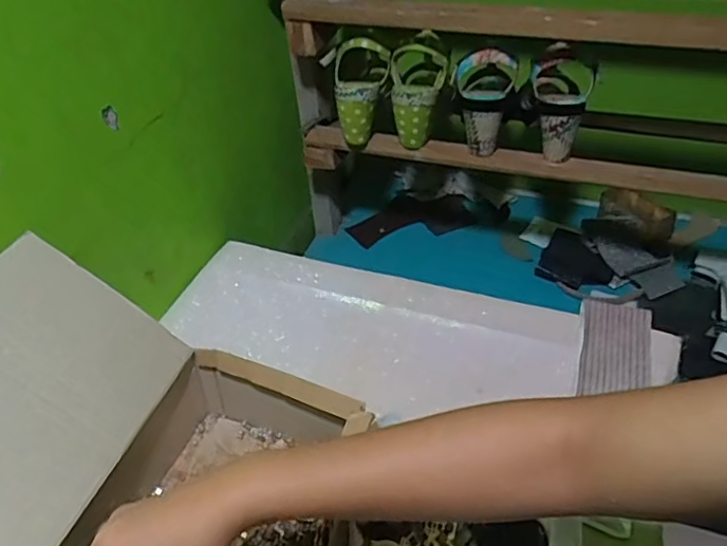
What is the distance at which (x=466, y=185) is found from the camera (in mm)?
1213

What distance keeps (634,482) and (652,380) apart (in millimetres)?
430

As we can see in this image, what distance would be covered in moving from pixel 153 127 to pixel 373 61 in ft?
1.32

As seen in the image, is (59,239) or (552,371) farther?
(552,371)

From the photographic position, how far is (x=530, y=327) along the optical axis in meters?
0.74

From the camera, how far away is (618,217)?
3.482 ft

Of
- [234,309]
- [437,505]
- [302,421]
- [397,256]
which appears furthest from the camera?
[397,256]

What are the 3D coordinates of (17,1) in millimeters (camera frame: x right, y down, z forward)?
(-301, -236, 523)

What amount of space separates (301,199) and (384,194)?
7.98 inches

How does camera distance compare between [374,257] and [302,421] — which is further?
[374,257]

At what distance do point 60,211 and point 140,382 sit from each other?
19.3 centimetres

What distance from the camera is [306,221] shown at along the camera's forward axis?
3.742 ft

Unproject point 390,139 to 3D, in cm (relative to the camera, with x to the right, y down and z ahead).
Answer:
(3.9, -19.4, 87.8)

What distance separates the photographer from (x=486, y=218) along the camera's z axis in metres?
1.17

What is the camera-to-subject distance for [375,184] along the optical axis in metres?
1.24

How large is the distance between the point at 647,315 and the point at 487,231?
1.328ft

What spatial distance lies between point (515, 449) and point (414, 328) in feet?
1.34

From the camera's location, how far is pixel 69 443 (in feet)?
1.67

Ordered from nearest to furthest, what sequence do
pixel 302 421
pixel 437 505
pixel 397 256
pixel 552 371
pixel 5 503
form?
pixel 437 505
pixel 5 503
pixel 302 421
pixel 552 371
pixel 397 256

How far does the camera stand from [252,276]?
83.9cm

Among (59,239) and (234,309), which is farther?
(234,309)

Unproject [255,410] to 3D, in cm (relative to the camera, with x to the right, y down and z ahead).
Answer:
(-11.4, 14.4, 63.8)

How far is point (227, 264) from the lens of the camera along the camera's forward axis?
858mm
